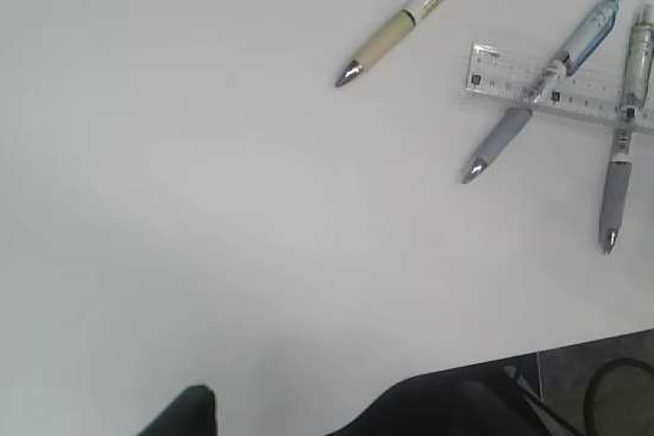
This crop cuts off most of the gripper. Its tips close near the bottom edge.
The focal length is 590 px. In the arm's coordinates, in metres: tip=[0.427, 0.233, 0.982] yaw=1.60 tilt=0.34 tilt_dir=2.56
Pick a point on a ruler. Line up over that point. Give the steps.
Ruler: at (591, 95)
Spot straight below the gripper: (252, 293)
Error right in the picture: about 0.205 m
Error up in the picture: about 0.118 m
Picture right, in the arm's axes = (cos(yaw), sin(yaw)) = (cos(1.60), sin(1.60)) = (-0.029, 1.000)
Picture up, in the arm's axes = (-sin(yaw), cos(yaw)) = (-1.000, -0.029)
Move = error right * picture right + error up * picture up = 0.205 * (-0.029, 1.000) + 0.118 * (-1.000, -0.029) = (-0.124, 0.202) m
Target = tip + move = (0.427, 0.233) + (-0.124, 0.202) = (0.303, 0.435) m
Length of the move = sqrt((-0.124)^2 + 0.202^2) = 0.237 m
Lined up before moving (within 0.02 m)? 0.237 >= 0.02, so no
